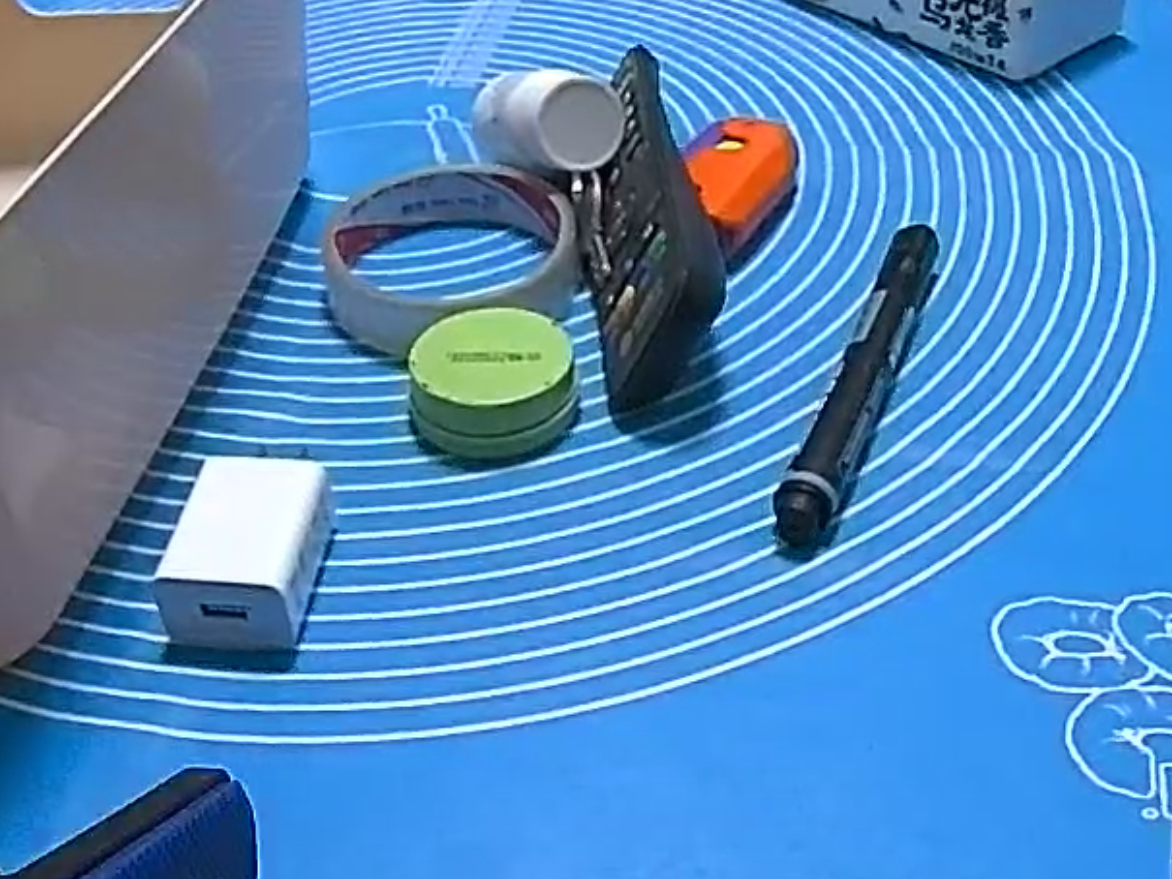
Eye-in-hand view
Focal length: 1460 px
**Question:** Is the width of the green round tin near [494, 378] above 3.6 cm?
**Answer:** Yes.

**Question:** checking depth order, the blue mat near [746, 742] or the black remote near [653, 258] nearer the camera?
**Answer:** The blue mat is closer to the camera.

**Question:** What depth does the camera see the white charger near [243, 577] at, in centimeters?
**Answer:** It's 34.2 cm away.

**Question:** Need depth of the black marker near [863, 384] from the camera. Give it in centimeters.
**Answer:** It's about 42.1 cm away.

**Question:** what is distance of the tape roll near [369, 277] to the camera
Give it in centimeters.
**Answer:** Its depth is about 48.4 cm.

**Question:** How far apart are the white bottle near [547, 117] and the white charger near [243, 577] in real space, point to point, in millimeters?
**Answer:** Around 207 mm.

